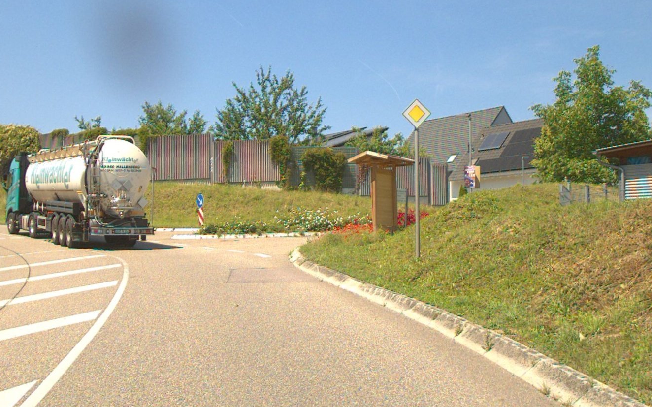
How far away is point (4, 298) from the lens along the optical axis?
13.1 m

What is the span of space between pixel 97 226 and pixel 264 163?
26178 millimetres

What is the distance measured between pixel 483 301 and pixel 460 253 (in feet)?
11.4

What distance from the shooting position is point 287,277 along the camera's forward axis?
53.7 ft

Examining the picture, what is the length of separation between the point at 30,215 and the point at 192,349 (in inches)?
1227

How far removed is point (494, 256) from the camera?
12.4 m

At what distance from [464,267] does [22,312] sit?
674cm

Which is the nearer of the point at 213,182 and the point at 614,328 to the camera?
the point at 614,328

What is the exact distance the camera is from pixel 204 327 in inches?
389

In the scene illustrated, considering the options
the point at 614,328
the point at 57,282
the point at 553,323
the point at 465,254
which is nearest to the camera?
the point at 614,328

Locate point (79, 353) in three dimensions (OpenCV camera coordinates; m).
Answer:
(-2.54, 1.48, 8.07)

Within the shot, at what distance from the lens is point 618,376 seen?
6287mm

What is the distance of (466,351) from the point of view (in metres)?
8.18

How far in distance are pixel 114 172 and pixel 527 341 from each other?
21.0 m

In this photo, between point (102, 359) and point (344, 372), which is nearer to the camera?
point (344, 372)

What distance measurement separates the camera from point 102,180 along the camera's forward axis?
1048 inches

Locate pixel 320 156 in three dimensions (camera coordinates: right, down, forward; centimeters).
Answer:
(-40, -297, 5240)

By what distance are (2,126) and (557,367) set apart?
2603 inches

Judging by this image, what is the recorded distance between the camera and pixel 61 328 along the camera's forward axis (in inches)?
383

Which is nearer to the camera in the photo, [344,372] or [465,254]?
[344,372]

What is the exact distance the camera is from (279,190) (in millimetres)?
51688

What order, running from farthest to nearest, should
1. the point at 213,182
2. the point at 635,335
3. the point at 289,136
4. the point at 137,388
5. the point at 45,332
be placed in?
the point at 289,136, the point at 213,182, the point at 45,332, the point at 635,335, the point at 137,388

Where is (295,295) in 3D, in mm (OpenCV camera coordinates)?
(-514, 1468, 13398)
